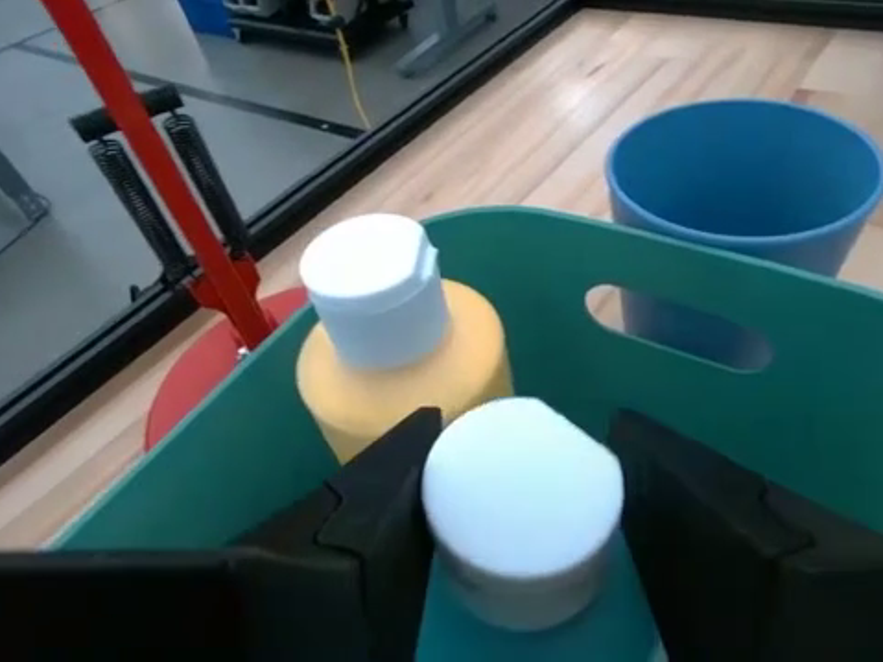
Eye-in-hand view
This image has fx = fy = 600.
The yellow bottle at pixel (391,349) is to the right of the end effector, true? No.
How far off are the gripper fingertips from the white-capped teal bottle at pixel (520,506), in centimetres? 2.9 centimetres.
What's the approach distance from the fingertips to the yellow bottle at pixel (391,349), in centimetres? 1.6 centimetres.
